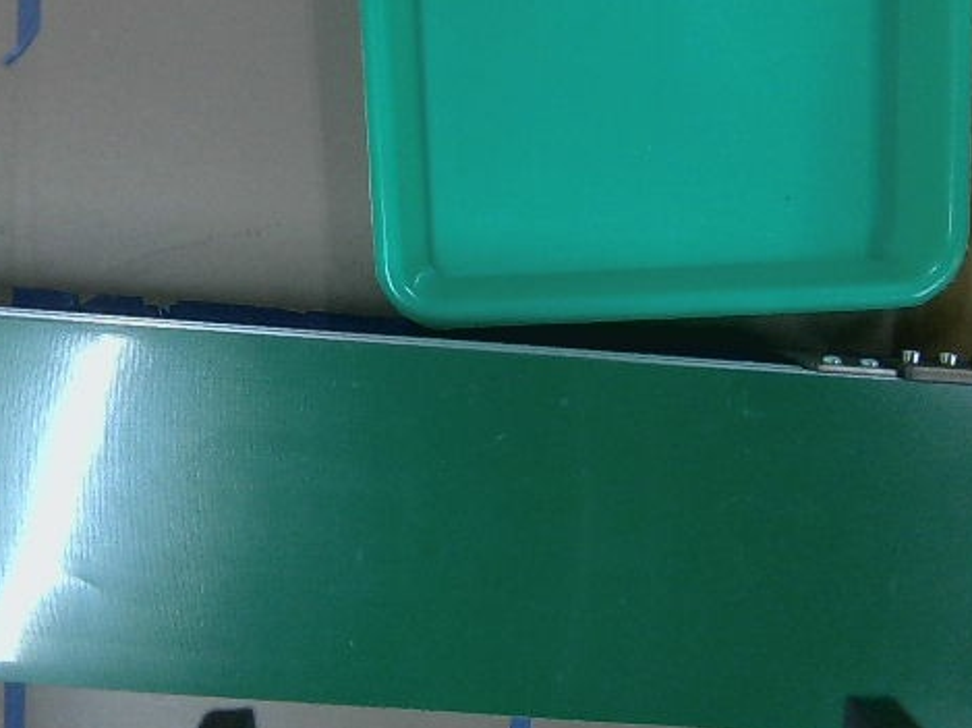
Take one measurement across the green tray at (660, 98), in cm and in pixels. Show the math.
Real span ≈ 25.0 cm
Edges: (367, 102), (970, 102)
Apparent span = 970 - 367 = 603 px
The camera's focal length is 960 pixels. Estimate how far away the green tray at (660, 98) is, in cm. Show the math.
Depth = focal length * real span / apparent span = 960 * 25.0 / 603 = 39.8 cm
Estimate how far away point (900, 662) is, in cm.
39.2
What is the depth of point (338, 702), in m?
0.395
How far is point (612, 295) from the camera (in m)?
0.415
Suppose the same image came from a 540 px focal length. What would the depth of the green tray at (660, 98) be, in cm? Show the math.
Depth = focal length * real span / apparent span = 540 * 25.0 / 603 = 22.4 cm
